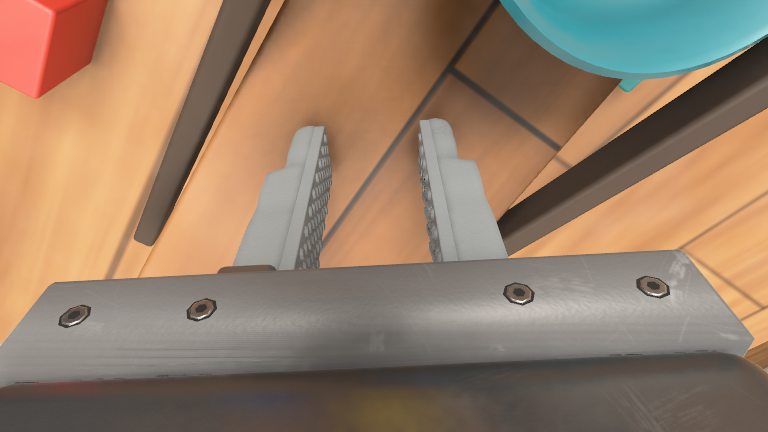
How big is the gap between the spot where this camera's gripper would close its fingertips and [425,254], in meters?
0.053

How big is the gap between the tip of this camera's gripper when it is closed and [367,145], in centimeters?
0.3

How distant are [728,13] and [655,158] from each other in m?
0.042

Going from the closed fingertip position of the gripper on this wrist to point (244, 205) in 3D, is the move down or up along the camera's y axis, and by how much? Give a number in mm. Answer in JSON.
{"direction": "down", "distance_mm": 20}

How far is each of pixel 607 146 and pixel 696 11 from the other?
0.151 feet

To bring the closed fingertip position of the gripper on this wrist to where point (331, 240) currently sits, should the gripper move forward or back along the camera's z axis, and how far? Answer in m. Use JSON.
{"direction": "forward", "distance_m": 0.020}

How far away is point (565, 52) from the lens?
0.344ft

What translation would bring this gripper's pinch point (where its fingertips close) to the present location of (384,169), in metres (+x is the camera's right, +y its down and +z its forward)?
(0.004, 0.007, 0.007)

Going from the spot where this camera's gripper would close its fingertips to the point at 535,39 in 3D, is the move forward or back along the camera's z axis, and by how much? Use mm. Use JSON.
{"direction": "back", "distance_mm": 59}

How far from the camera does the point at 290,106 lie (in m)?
0.155

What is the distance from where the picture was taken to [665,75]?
11.4 centimetres

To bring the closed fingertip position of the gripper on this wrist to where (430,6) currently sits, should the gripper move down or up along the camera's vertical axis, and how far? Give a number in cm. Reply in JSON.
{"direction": "up", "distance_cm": 4.2}

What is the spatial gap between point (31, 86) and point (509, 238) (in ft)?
0.691

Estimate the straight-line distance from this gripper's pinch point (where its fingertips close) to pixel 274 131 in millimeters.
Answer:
35

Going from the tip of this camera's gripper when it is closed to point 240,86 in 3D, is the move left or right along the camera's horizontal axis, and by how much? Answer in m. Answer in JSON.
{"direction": "left", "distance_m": 0.044}

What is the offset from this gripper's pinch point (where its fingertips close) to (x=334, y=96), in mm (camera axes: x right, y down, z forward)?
(-13, -16, -7)

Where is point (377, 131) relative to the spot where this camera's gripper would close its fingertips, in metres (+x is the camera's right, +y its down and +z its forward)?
(0.001, -0.006, 0.000)

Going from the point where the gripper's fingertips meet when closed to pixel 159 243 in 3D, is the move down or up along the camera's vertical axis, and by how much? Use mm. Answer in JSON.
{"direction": "down", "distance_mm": 35}

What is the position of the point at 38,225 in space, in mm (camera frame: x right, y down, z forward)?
(-232, 6, 307)

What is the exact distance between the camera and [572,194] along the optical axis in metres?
0.160
